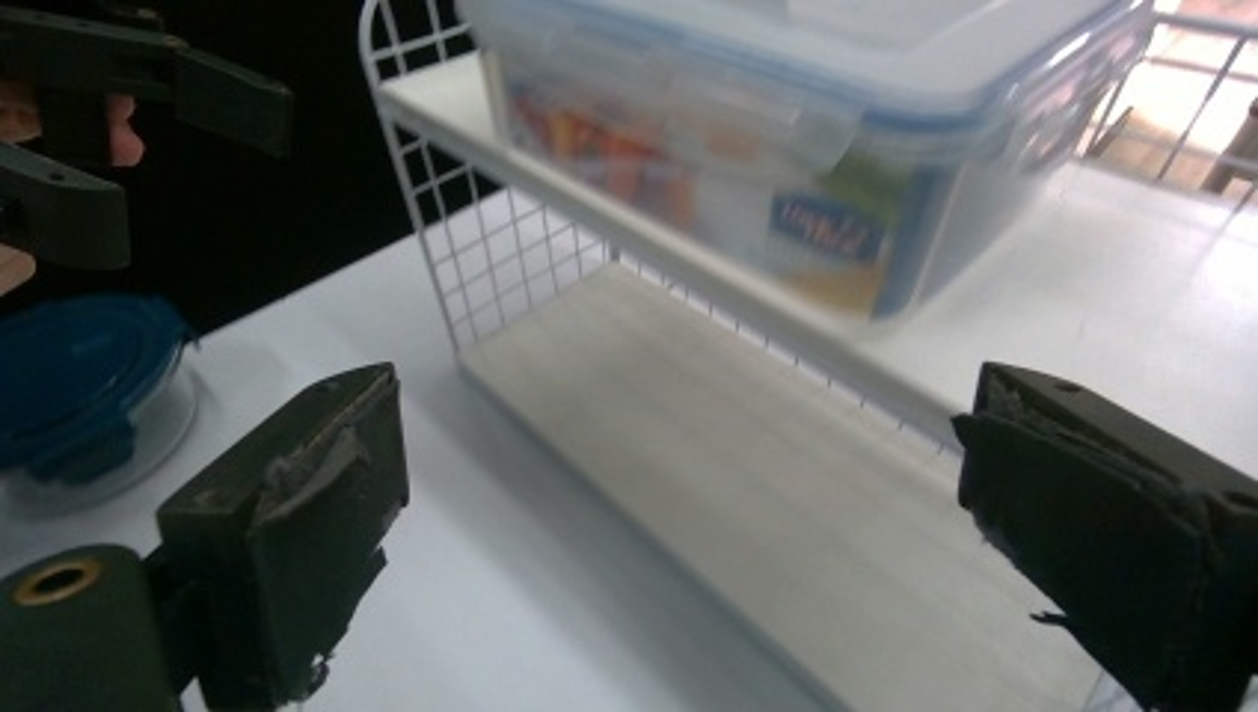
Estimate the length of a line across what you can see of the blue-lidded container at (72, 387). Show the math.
True span ~ 13.3 cm
Edges: (97, 298), (97, 499)
Span in the image = 499 - 298 = 201 px
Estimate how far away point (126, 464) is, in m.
0.406
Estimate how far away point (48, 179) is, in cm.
14.9
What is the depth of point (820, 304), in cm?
18.0
